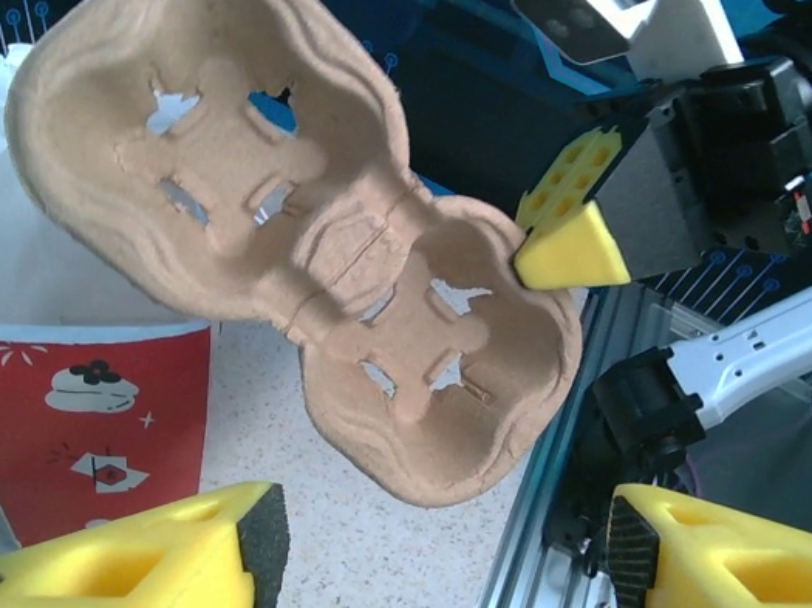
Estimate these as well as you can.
The sideways and vertical offset from the gripper's axis to the brown pulp cup carrier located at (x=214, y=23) is 0.08m to the left and 0.06m up.
The range from the camera to the brown pulp cup carrier is 0.19m.
